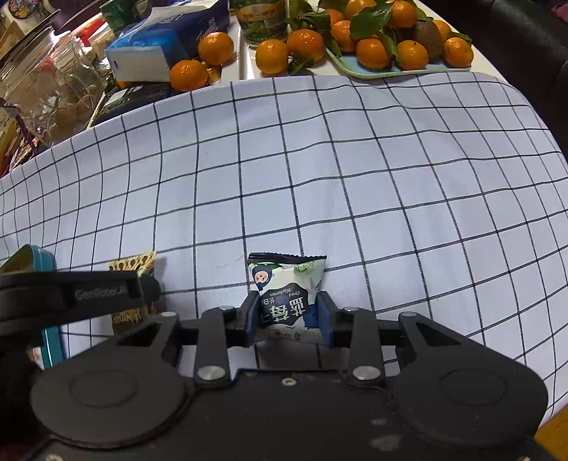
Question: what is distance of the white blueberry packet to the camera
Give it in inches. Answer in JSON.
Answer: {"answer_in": 5.3}

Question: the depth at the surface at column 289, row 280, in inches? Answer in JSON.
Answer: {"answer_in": 5.4}

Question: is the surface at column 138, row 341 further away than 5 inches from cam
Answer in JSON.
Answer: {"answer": false}

